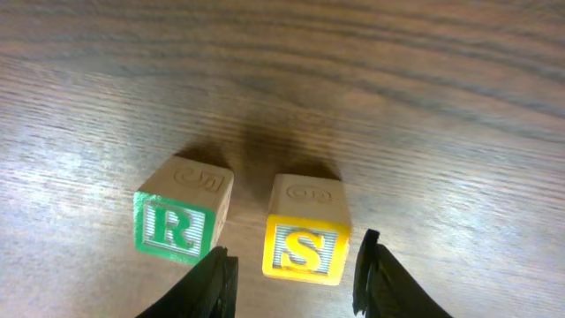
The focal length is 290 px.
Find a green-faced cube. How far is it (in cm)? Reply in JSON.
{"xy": [181, 200], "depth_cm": 10.4}
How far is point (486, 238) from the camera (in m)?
0.135
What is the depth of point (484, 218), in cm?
13.0
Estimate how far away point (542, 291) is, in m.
0.146
